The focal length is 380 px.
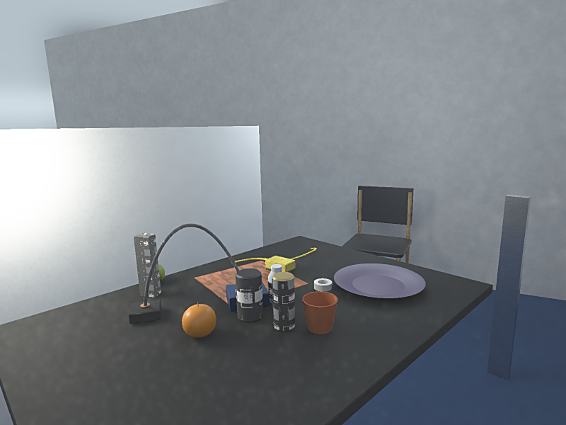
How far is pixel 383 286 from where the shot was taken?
1133 millimetres

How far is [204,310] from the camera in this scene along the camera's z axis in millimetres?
871

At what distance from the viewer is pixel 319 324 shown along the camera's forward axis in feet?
2.88

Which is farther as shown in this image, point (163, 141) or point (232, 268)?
point (163, 141)

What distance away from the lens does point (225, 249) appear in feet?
3.31

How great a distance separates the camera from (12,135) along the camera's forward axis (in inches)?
45.26

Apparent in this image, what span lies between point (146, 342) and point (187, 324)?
10.8 cm

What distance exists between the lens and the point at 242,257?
1.43 m

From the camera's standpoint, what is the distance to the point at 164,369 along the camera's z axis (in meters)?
0.77

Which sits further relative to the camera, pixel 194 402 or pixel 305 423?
pixel 194 402

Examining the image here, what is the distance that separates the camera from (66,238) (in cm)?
129.2

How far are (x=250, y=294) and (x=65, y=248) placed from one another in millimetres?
765

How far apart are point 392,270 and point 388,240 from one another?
1.69 metres

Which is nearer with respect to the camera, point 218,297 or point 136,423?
point 136,423

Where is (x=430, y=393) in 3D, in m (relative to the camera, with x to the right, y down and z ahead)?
(0.735, 0.901, 1.881)

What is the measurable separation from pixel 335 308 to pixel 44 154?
40.69 inches

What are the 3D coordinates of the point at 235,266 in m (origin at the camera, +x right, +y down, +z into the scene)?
(-0.130, 0.148, 1.029)
